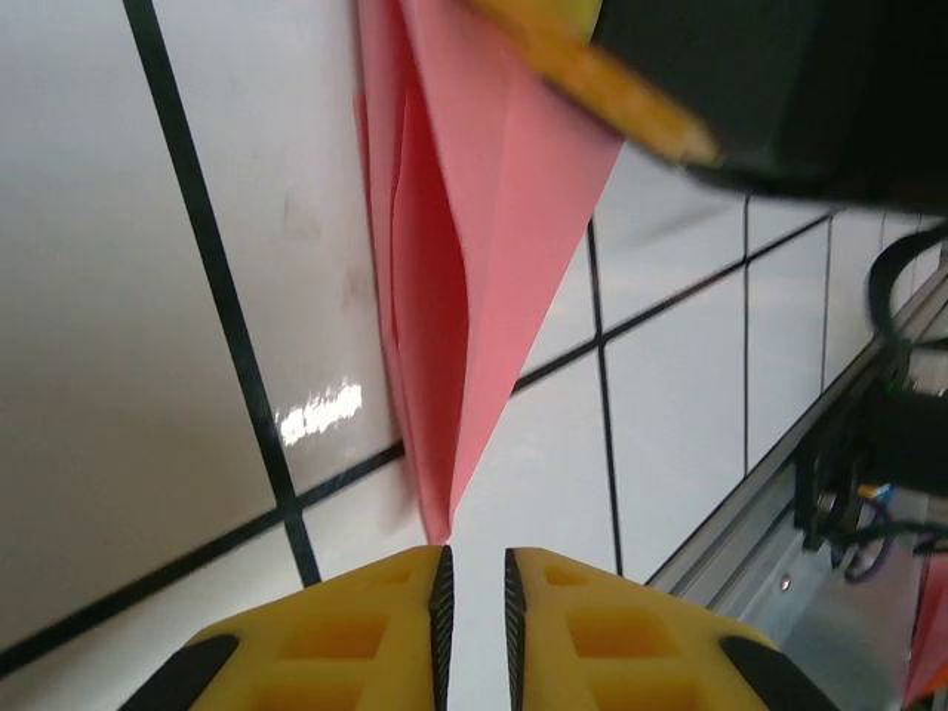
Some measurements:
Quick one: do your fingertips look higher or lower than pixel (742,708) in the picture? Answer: higher
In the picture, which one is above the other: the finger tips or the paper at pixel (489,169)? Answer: the paper at pixel (489,169)
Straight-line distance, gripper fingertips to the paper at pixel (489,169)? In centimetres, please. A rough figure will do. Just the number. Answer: 8
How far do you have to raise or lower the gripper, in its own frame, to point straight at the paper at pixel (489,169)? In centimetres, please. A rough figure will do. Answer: 5 up
